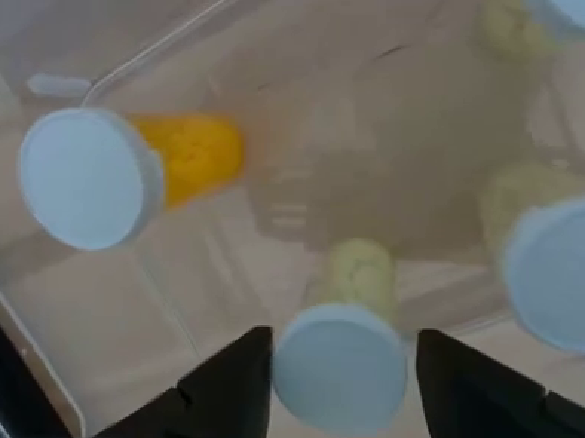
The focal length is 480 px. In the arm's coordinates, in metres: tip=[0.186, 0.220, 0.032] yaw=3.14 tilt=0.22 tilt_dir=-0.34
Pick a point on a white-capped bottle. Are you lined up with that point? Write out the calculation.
White-capped bottle: pixel (340, 364)
Going straight down, the gripper lands at: (354, 354)
Offset right in the image ≈ -0.001 m
Offset up in the image ≈ 0.005 m (as if seen from straight overhead; perspective puts the point's pixel below the landing spot)
Image right, in the arm's axes = (cos(yaw), sin(yaw)) = (cos(3.14), sin(3.14)) = (-1.000, 0.002)
Image up, in the arm's axes = (-sin(yaw), cos(yaw)) = (-0.002, -1.000)
Move = offset right · image right + offset up · image up = -0.001 · (-1.000, 0.002) + 0.005 · (-0.002, -1.000) = (0.001, -0.005) m
Target = tip + move = (0.186, 0.220) + (0.001, -0.005) = (0.187, 0.215) m
Distance to move = √(0.001² + (-0.005)²) = 0.005 m
Lined up (within 0.02 m)? 0.005 < 0.02, so yes
